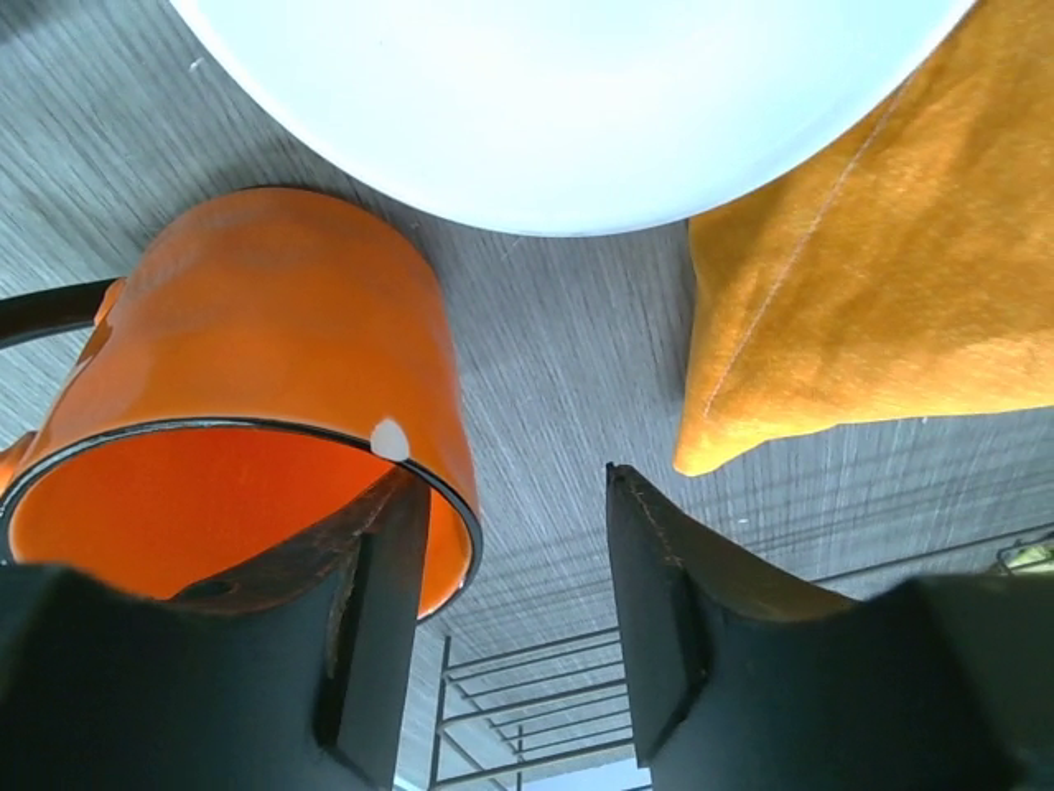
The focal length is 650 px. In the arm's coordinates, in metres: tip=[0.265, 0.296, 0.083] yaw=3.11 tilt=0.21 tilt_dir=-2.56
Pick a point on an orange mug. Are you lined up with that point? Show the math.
Orange mug: at (265, 366)
Where the gripper would land: (484, 304)
Offset right in the picture ~ -0.044 m
Offset up in the picture ~ 0.043 m, ignoring height (the point only appears below the landing spot because of the viewpoint)
Picture right, in the arm's axes = (cos(yaw), sin(yaw)) = (cos(3.11), sin(3.11)) = (-1.000, 0.032)
Picture up, in the arm's axes = (-sin(yaw), cos(yaw)) = (-0.032, -1.000)
Move = offset right * picture right + offset up * picture up = -0.044 * (-1.000, 0.032) + 0.043 * (-0.032, -1.000) = (0.043, -0.044) m
New position = tip + move = (0.265, 0.296) + (0.043, -0.044) = (0.308, 0.252) m
Length of the move = sqrt(0.043**2 + (-0.044)**2) = 0.062 m
Lined up (within 0.02 m)? 0.062 >= 0.02, so no
